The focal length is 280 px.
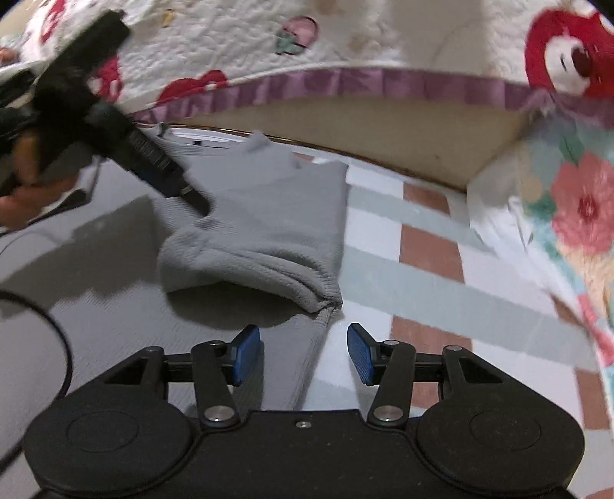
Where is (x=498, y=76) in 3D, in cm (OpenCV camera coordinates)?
(26.0, -25.8, 24.4)

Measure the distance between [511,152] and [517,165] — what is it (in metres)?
0.022

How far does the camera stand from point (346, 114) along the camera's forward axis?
389 millimetres

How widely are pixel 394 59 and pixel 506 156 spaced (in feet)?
0.721

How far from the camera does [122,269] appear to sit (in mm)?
197

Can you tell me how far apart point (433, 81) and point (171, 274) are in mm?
389

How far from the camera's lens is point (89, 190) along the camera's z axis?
271mm

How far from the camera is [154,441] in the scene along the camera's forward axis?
0.144 feet

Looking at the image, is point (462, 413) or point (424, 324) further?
point (424, 324)

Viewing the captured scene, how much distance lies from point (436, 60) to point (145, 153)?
373 millimetres

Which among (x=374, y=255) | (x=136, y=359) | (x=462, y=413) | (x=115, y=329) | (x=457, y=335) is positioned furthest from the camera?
(x=374, y=255)

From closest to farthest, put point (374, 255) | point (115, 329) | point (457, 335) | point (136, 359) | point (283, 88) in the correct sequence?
1. point (136, 359)
2. point (115, 329)
3. point (457, 335)
4. point (374, 255)
5. point (283, 88)

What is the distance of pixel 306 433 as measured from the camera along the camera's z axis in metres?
0.053

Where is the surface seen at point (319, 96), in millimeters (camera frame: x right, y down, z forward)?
(25, -269, 379)

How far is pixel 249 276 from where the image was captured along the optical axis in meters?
0.157

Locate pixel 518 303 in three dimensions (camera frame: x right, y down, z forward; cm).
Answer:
(22.0, 3.3, 22.8)

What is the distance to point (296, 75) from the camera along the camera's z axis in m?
0.365

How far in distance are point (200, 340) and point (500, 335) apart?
0.234 metres

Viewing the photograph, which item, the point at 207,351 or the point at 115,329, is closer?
the point at 207,351

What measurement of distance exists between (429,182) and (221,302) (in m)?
0.372

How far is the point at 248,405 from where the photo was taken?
0.427 feet

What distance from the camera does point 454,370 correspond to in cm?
7.4

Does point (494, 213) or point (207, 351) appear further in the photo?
point (494, 213)
